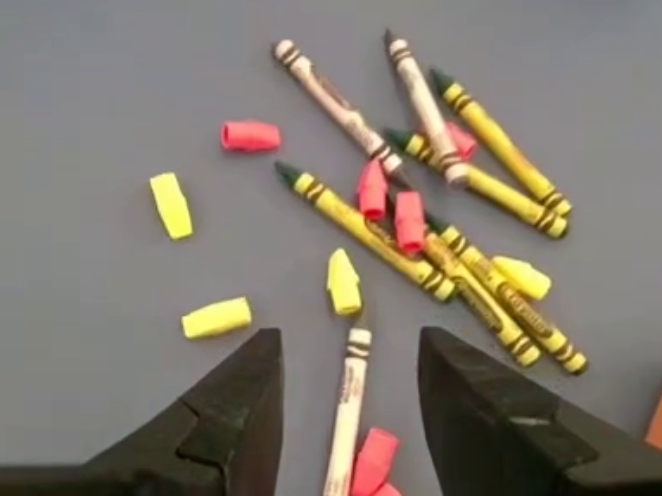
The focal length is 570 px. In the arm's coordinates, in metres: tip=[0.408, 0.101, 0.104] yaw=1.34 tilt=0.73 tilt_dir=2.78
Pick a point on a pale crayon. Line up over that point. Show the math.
Pale crayon: at (344, 432)
Where the gripper would land: (298, 419)
Error right in the image ≈ 0.016 m
Error up in the image ≈ -0.004 m
Image right, in the arm's axes = (cos(yaw), sin(yaw)) = (cos(1.34), sin(1.34)) = (0.229, 0.973)
Image up, in the arm's axes = (-sin(yaw), cos(yaw)) = (-0.973, 0.229)
Move = error right * image right + error up * image up = 0.016 * (0.229, 0.973) + (-0.004) * (-0.973, 0.229) = (0.008, 0.015) m
New position = tip + move = (0.408, 0.101) + (0.008, 0.015) = (0.416, 0.116) m
Length of the move = sqrt(0.008^2 + 0.015^2) = 0.017 m
Lined up to begin with (within 0.02 m)? 0.017 < 0.02, so yes
